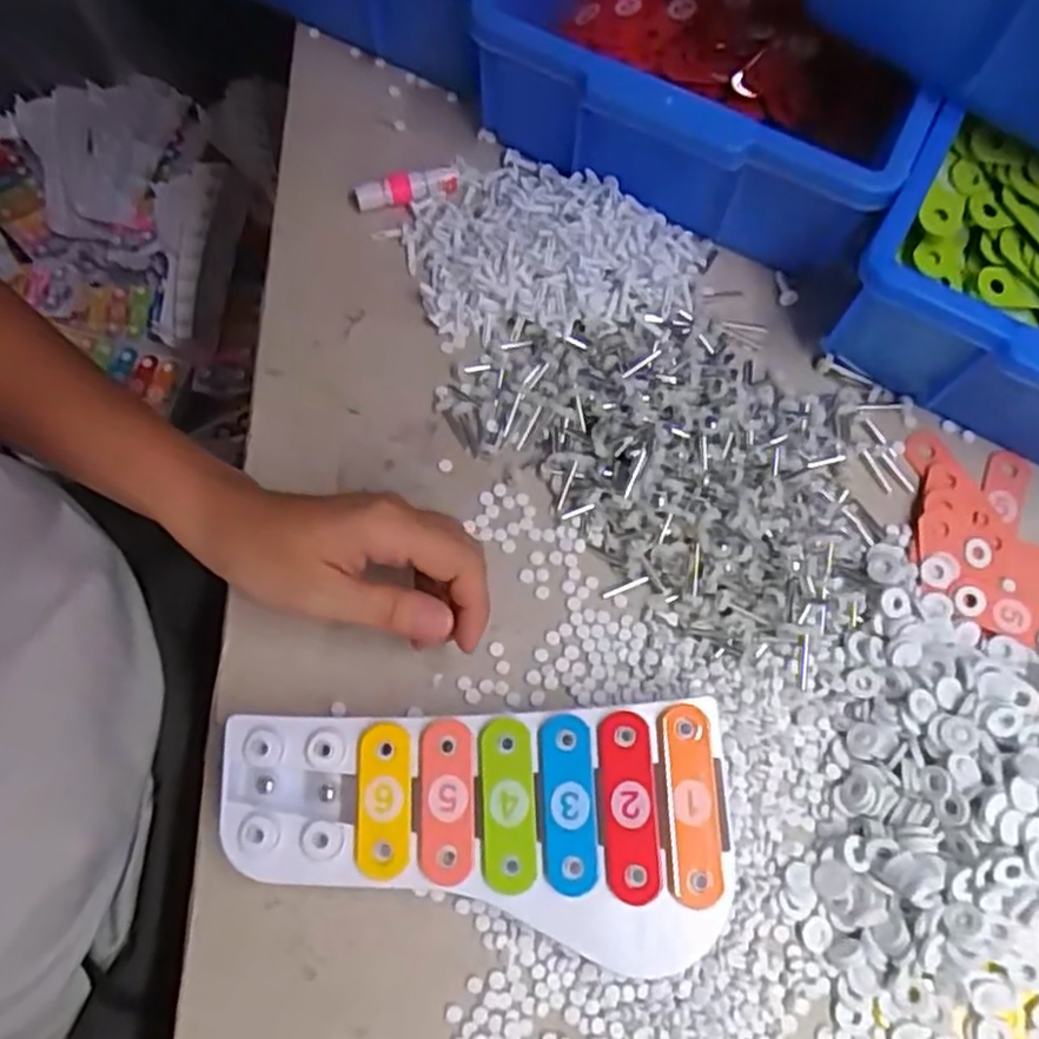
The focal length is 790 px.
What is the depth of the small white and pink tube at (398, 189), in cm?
48.7
